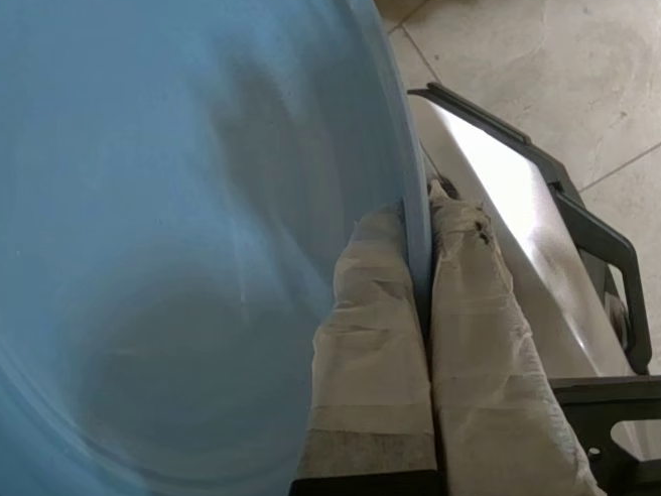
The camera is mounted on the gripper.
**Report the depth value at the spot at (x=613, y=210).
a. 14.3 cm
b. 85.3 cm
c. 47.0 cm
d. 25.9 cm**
b

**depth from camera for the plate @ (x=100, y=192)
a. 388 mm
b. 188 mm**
b

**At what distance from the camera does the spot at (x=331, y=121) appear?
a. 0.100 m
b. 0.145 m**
b

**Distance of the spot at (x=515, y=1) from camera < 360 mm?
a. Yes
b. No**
b

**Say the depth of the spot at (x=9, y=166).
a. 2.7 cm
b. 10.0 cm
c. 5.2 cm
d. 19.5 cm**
d

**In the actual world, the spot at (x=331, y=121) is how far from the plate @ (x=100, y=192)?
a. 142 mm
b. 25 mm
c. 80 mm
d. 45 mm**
c

